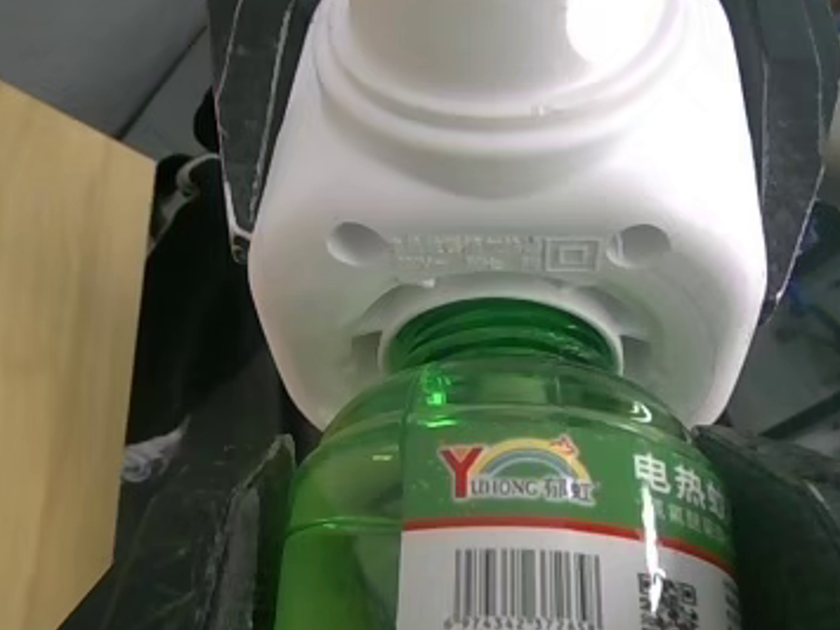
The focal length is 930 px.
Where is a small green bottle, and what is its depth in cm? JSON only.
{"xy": [508, 595], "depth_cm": 6.8}
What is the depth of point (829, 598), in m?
0.07
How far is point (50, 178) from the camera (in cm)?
47.3
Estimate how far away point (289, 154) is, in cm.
9.4
